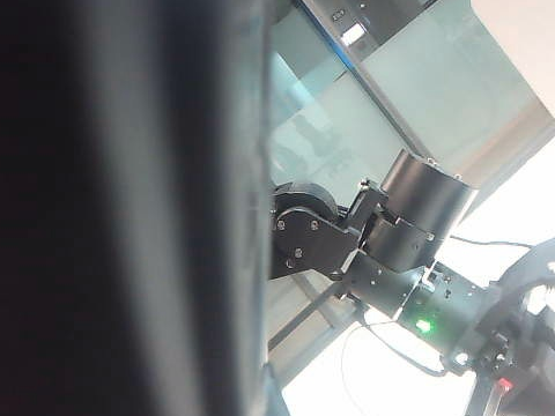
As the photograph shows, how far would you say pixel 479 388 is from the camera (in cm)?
33.6

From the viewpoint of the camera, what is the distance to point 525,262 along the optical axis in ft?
1.083

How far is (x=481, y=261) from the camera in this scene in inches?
33.08

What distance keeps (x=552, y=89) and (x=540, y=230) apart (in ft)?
0.868

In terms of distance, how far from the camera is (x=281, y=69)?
311.8cm

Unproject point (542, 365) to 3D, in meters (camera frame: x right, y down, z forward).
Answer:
(0.166, 0.098, 0.334)

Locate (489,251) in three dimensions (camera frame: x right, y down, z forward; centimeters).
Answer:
(34.3, 7.0, 85.2)

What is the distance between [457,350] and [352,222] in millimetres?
109

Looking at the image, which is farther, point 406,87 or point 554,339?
point 406,87

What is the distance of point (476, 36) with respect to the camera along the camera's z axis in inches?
129.24

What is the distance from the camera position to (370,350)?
85.4cm

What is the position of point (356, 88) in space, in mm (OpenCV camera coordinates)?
(488, -737, 3196)

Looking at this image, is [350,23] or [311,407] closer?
[311,407]

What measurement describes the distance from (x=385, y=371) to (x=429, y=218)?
1.541 ft

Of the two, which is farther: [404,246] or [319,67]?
[319,67]

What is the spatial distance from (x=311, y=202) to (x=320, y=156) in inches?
111.01

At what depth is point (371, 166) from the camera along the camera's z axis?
3241 mm

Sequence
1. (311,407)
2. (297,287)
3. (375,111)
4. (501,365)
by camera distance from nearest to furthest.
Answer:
(501,365)
(311,407)
(297,287)
(375,111)

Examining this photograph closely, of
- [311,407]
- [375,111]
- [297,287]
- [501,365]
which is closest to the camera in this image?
[501,365]

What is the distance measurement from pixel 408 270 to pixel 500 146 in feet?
10.552

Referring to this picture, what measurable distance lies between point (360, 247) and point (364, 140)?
114.82 inches

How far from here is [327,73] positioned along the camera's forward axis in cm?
315.6

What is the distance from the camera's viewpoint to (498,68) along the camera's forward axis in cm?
330.9
